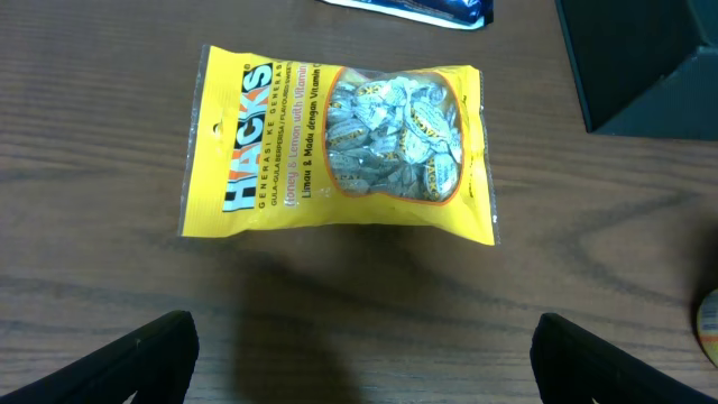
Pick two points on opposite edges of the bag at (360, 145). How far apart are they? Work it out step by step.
Actual size: about 16.5 cm
Endpoints: (190, 141), (486, 149)
Apparent size = sqrt((486 - 190)^2 + (149 - 141)^2) = 296 px
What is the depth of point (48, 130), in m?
0.211
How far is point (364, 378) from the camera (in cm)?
18.1
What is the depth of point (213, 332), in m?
0.182
